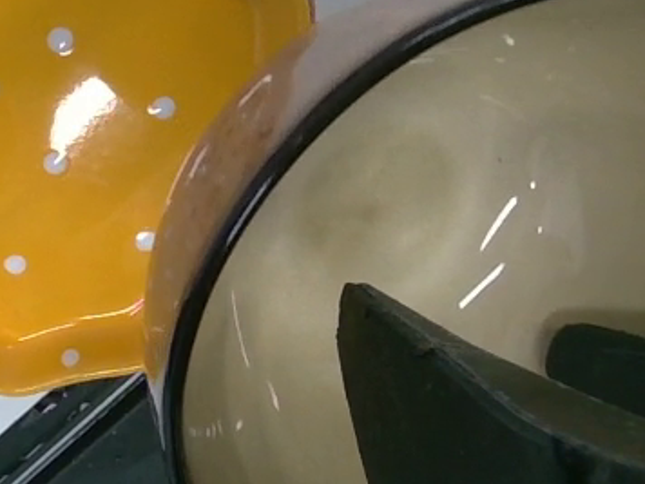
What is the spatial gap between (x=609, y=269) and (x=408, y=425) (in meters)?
0.090

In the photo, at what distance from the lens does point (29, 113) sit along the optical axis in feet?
0.787

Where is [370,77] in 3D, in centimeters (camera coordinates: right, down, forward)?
(0.6, -2.2, 10.7)

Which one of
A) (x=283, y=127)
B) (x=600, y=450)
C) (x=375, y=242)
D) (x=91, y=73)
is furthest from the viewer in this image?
(x=91, y=73)

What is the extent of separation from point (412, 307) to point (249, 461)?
0.061 m

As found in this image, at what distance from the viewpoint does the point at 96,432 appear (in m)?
0.369

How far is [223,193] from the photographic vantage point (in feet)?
0.364

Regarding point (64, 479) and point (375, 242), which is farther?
point (64, 479)

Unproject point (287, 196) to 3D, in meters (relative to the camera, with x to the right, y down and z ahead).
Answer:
(-0.008, -0.010, 0.172)

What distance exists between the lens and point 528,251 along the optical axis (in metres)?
0.195

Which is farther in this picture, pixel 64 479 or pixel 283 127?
pixel 64 479

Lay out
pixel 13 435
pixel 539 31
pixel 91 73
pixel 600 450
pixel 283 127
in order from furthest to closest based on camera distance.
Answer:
pixel 13 435
pixel 91 73
pixel 539 31
pixel 283 127
pixel 600 450

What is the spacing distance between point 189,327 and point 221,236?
0.014 meters

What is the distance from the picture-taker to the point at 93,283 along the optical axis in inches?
10.89

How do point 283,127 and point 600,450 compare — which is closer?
point 600,450

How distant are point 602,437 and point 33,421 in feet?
1.051

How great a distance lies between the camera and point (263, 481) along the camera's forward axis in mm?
165

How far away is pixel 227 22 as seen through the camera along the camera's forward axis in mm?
244

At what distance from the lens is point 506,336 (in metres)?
0.202

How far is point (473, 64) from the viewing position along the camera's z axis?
162 mm

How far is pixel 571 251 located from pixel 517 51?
5.4cm

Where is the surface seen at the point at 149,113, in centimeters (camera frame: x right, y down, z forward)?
(-5.7, -4.2, 25.2)
